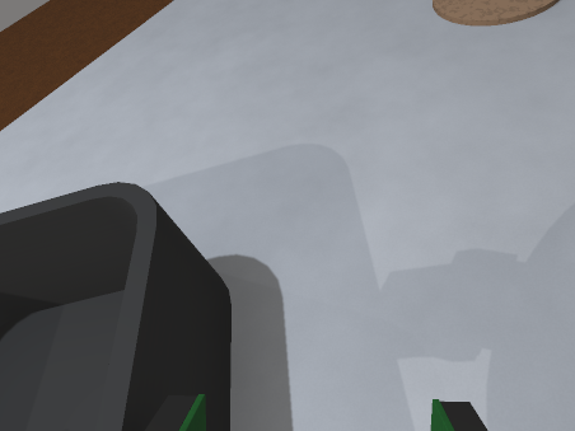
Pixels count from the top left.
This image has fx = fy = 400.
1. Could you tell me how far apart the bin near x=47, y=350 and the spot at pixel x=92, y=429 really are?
around 2.2 inches
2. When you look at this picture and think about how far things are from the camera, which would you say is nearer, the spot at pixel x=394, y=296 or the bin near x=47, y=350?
the spot at pixel x=394, y=296
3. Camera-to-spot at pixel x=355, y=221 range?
around 8.1 inches
